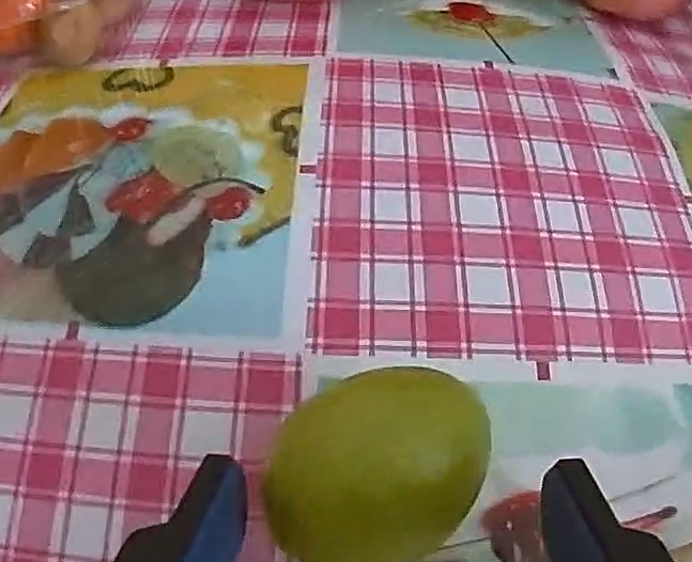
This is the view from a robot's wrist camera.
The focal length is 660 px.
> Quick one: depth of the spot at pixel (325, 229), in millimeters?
189 mm
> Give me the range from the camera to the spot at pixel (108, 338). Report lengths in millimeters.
165 mm
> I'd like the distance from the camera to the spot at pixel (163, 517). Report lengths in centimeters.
13.9 cm
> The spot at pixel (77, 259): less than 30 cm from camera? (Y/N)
Y
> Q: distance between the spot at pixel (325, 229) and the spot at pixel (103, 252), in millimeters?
65 mm
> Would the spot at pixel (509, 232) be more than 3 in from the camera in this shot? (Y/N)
Y
